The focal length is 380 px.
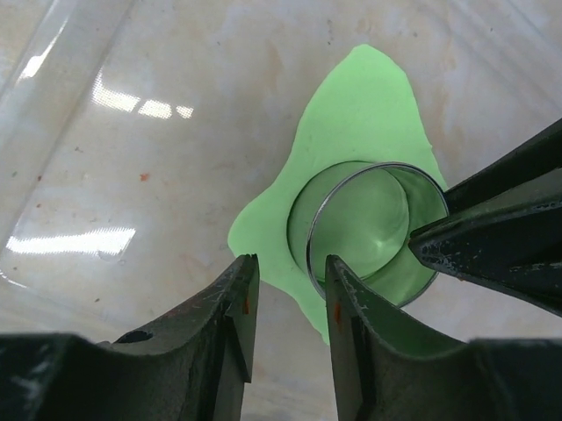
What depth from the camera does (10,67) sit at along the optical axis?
151 mm

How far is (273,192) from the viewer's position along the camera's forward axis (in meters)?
0.185

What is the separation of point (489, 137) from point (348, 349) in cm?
17.7

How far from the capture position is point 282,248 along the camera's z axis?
19.1 cm

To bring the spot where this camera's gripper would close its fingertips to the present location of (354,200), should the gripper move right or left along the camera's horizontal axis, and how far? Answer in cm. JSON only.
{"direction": "right", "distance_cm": 3.3}

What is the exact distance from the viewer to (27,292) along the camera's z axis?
170mm

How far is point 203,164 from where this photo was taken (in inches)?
6.90

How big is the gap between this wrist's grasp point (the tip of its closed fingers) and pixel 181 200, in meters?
0.062

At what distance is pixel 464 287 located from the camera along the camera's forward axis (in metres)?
0.226

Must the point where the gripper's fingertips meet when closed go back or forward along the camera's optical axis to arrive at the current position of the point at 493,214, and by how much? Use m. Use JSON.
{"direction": "back", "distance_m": 0.029}

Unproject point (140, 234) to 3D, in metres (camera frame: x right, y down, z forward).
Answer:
(-0.063, 0.011, 0.176)

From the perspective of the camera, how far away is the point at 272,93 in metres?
0.175

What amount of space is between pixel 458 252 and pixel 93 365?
128 millimetres

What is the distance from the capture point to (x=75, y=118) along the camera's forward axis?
160mm

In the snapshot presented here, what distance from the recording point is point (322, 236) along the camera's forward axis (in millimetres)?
188

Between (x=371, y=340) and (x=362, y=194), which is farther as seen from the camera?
(x=362, y=194)

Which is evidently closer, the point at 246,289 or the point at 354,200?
the point at 246,289

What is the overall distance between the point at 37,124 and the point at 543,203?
0.184m

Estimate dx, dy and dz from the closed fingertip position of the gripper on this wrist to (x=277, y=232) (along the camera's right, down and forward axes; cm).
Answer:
(-0.5, -1.0, 3.9)

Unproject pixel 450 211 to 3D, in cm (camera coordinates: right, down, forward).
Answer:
(7.5, 0.1, 16.3)

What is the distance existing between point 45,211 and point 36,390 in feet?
0.511

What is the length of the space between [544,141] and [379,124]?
2.91 inches

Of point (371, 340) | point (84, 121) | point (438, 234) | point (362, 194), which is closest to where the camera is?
point (371, 340)

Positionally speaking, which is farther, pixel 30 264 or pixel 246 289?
pixel 30 264

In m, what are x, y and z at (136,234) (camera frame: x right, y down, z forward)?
(-0.065, 0.011, 0.175)

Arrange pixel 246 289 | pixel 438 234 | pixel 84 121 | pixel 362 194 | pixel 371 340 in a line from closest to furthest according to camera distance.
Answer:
pixel 371 340, pixel 246 289, pixel 438 234, pixel 84 121, pixel 362 194

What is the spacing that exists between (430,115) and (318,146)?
65 millimetres
